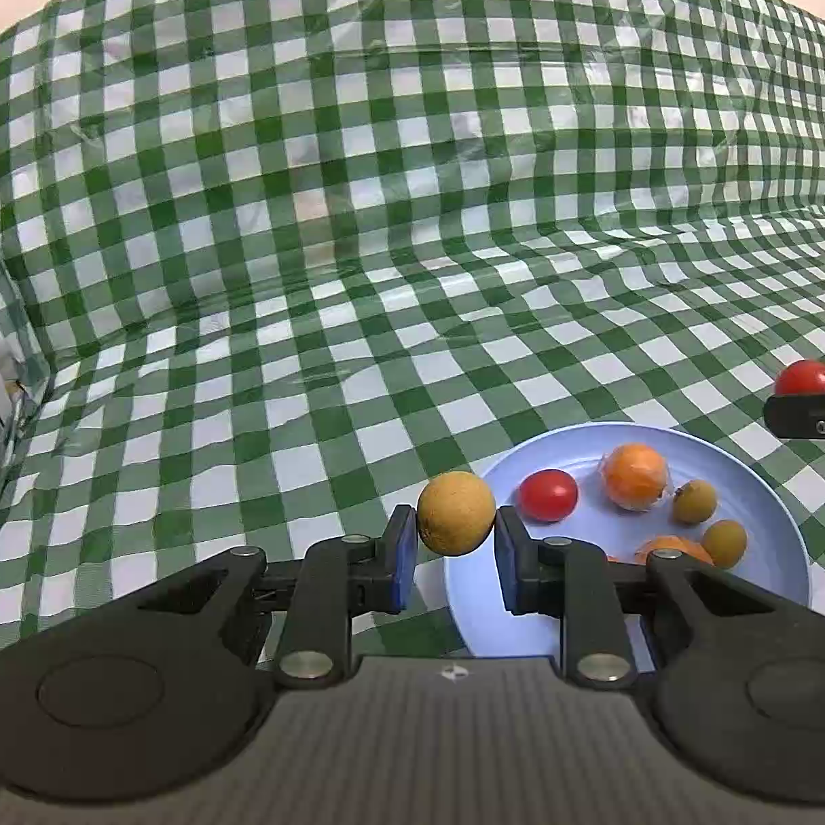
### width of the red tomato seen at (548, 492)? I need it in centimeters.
The span of the red tomato seen at (548, 492) from edge to edge is 3 centimeters.

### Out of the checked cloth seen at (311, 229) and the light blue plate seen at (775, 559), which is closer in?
Weighing the checked cloth seen at (311, 229) against the light blue plate seen at (775, 559) for camera distance, the nearer is the light blue plate.

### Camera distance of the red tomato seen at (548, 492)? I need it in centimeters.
From where the picture was taken, the red tomato seen at (548, 492) is about 27 centimeters away.

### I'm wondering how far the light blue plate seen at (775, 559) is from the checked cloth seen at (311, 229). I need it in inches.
The estimated distance from the light blue plate seen at (775, 559) to the checked cloth seen at (311, 229) is 20 inches.

